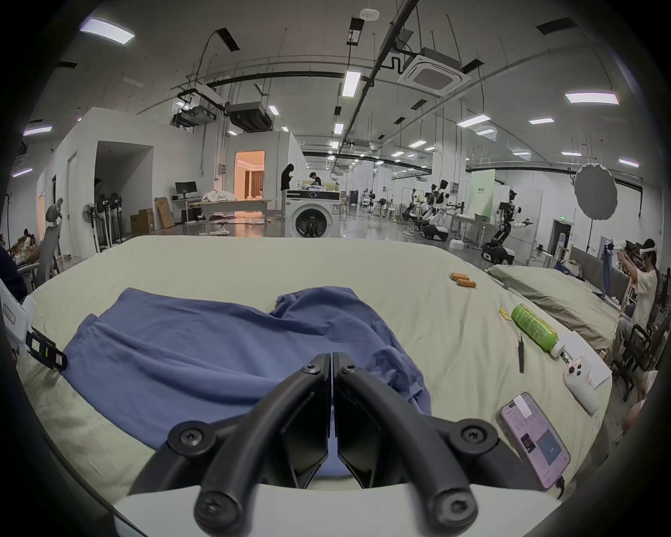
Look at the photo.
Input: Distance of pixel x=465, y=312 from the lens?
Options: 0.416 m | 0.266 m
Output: 0.416 m
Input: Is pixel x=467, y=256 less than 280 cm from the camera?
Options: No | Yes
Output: No
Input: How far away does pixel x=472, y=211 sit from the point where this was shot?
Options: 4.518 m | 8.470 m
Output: 4.518 m
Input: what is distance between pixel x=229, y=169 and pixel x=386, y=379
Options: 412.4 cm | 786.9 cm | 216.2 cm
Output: 786.9 cm
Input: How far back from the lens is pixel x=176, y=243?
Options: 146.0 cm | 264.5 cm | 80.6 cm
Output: 80.6 cm
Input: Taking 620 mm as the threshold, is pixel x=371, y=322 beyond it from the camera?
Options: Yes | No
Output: No
